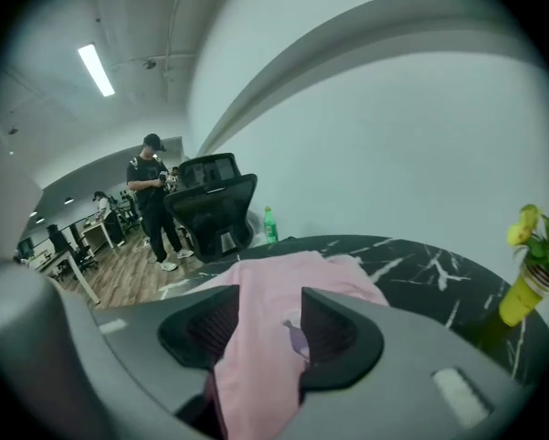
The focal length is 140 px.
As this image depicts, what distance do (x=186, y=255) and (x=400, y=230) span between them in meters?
2.11

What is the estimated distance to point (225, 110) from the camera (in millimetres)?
970

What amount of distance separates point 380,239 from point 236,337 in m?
0.36

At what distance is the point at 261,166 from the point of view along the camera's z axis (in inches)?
42.62

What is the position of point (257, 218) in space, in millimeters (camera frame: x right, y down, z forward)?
(-182, -19, 1428)

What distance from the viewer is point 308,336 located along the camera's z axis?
0.08 m

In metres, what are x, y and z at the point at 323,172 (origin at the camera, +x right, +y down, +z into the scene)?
(0.255, -0.246, 0.668)

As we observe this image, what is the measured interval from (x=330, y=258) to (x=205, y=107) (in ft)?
6.67

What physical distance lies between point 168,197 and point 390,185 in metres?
0.96

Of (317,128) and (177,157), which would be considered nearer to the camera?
(317,128)

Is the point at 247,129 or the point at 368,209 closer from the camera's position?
the point at 368,209

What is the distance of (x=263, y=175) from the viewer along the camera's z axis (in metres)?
1.10

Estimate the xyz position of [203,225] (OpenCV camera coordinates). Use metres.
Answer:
(-0.446, 0.034, 0.801)

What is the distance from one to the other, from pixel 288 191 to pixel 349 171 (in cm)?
44.1

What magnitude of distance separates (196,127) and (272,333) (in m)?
2.74

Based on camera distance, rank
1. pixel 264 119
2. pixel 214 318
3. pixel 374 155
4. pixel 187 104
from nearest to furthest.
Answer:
1. pixel 214 318
2. pixel 374 155
3. pixel 264 119
4. pixel 187 104

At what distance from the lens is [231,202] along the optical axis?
2.537ft

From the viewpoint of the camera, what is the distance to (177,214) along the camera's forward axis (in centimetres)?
64.1

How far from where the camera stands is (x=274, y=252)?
1.059 ft

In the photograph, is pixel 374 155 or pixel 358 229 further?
pixel 358 229

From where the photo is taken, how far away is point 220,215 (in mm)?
804

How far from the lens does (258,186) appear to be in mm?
1226

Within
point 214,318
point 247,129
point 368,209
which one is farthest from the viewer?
point 247,129
